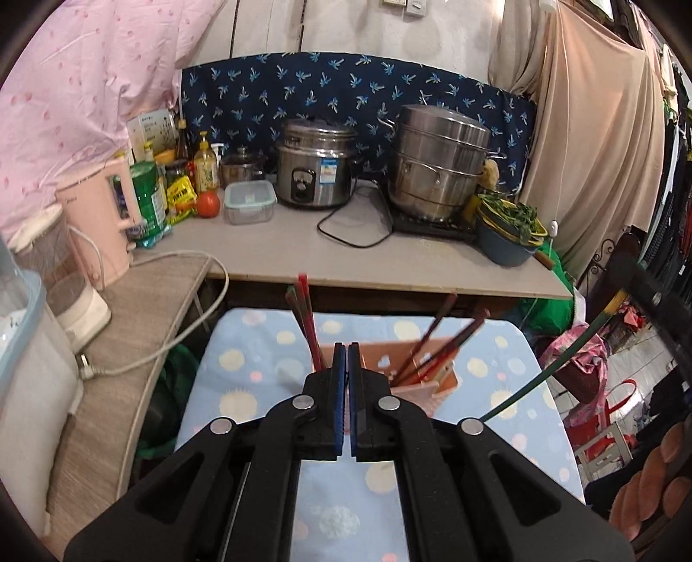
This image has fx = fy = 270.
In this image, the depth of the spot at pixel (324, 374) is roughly 95 millimetres.
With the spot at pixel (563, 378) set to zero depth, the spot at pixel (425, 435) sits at -711 millimetres.
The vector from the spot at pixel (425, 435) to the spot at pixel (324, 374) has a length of 46 millimetres.
